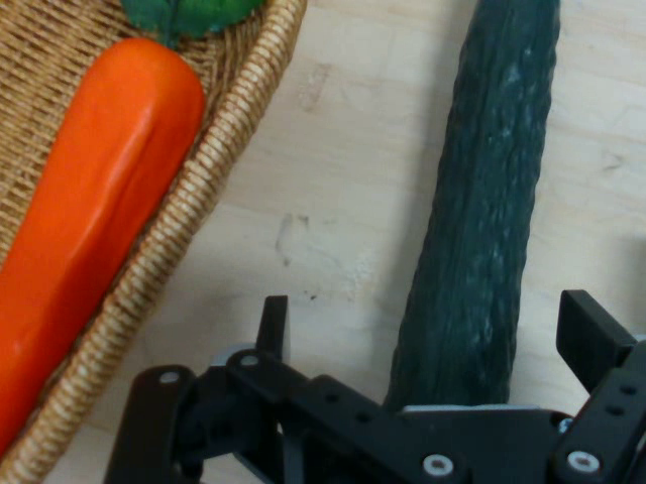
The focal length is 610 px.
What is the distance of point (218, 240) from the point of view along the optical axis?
0.786 ft

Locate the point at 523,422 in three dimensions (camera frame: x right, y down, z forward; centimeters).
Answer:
(3.7, 3.4, 11.5)

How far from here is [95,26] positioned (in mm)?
253

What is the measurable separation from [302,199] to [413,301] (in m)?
0.066

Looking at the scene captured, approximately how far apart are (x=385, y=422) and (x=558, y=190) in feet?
0.543

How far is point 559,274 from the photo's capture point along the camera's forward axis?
0.753ft

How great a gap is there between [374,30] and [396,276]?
0.357ft

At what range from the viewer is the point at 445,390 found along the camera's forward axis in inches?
7.25

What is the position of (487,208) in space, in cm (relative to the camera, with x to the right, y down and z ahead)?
(5.4, -1.1, 20.1)

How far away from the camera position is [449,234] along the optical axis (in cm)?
20.3

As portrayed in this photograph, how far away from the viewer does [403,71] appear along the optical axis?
256 millimetres

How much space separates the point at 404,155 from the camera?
0.804ft

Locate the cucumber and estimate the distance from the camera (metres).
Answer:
(485, 231), 0.199 metres

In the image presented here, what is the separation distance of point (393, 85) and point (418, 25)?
0.030 meters

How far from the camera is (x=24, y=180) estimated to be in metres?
0.237
